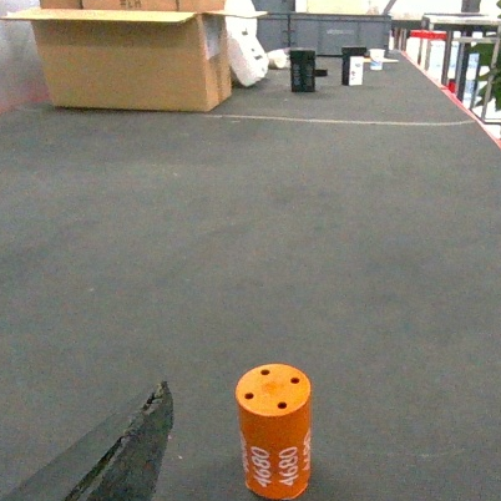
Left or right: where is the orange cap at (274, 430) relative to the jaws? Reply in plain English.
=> left
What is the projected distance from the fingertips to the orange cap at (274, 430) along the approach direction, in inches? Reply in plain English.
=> 5.1 inches ahead.
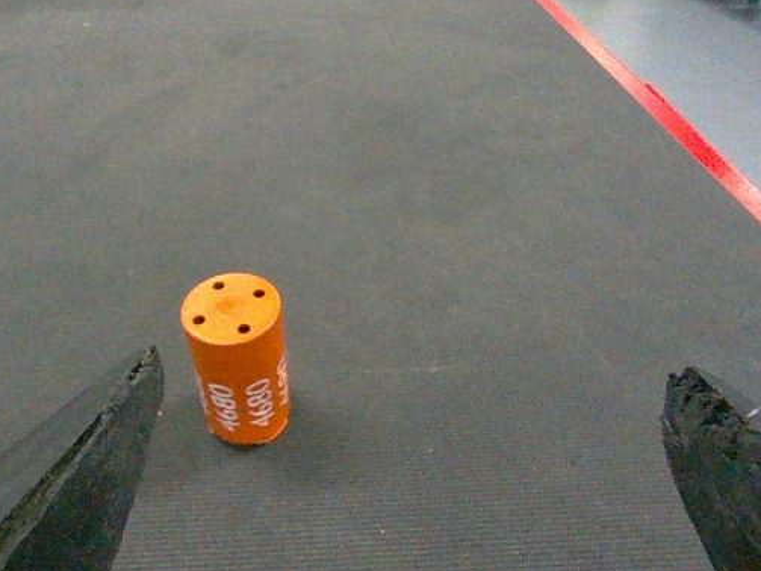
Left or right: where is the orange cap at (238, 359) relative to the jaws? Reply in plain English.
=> left
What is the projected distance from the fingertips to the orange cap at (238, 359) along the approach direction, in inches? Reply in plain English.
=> 4.8 inches ahead.
